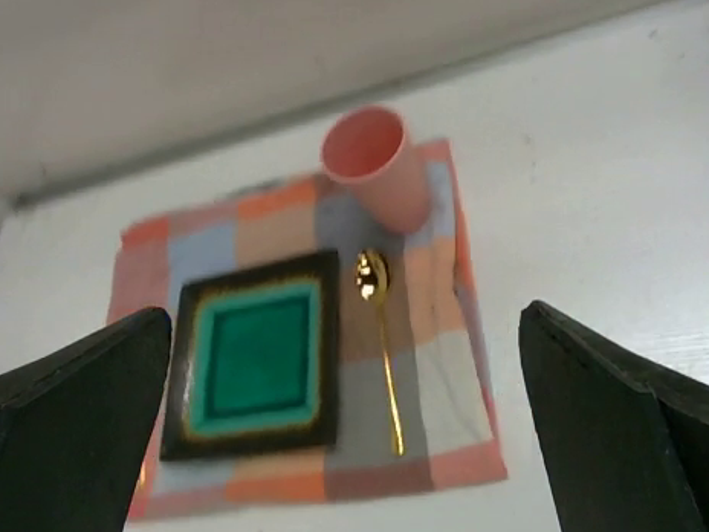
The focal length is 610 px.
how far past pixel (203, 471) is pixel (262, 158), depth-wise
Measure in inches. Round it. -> roughly 7 in
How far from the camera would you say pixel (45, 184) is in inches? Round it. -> roughly 38 in
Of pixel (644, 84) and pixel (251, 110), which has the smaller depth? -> pixel (644, 84)
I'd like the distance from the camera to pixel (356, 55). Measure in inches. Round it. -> roughly 29 in
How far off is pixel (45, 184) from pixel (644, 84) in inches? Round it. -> roughly 34 in
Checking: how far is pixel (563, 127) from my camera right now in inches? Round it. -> roughly 24 in
